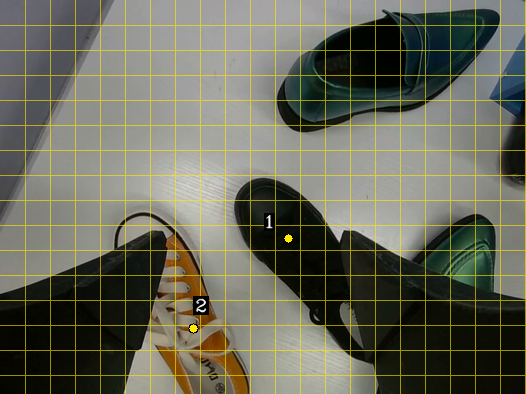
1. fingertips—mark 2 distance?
0.201 m.
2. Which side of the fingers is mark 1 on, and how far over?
Right 0.030 m.
